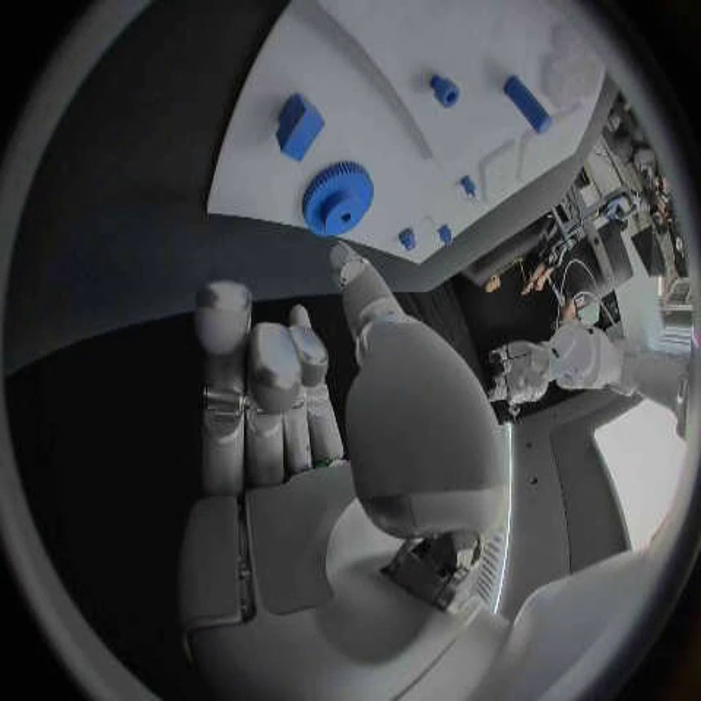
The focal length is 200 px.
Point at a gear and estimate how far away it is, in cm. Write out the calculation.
Pixel: (338, 197)
Edge pixels: (338, 164), (338, 235)
Size in the image = 235 - 164 = 71 px
Real size ≈ 4.8 cm
Depth = focal length * real size / size in the image = 200 * 4.8 / 71 = 13.5 cm
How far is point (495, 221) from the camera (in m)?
0.34
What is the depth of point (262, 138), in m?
0.08
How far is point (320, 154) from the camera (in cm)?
10.6
